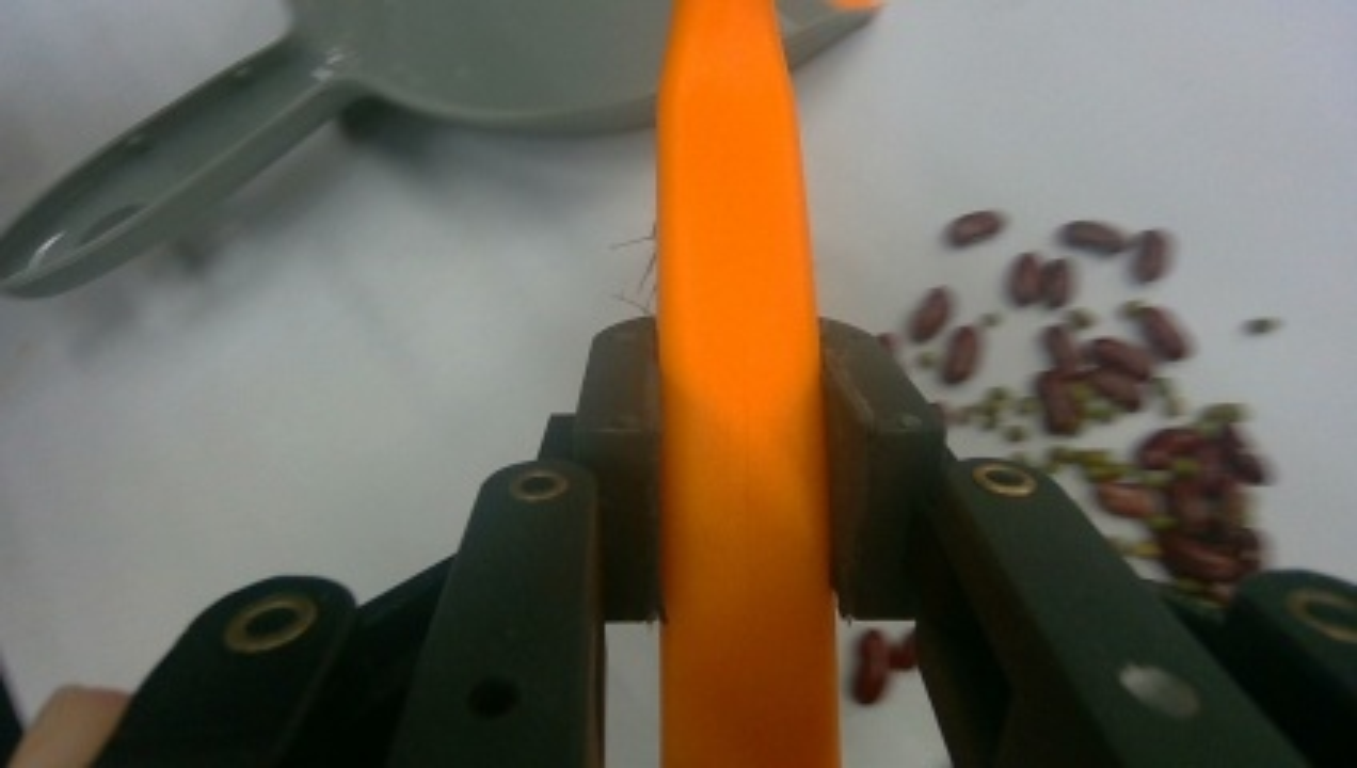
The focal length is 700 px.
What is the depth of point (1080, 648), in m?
0.051
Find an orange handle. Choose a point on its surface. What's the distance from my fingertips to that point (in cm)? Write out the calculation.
Where the fingertips would meet: pixel (731, 437), depth ≈ 11.2 cm
Orange handle: pixel (747, 641), depth ≈ 8.2 cm
Forward = object depth − fingertip depth = 8.2 − 11.2 = -3.0 cm
Right of the fingertips ≈ -0.1 cm
Down from the fingertips ≈ 2.2 cm
Total distance = √(forward² + right² + down²) = √((-3.0)² + (-0.1)² + 2.2²) = 3.7 cm
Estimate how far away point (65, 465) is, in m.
0.194
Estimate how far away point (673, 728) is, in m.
0.082
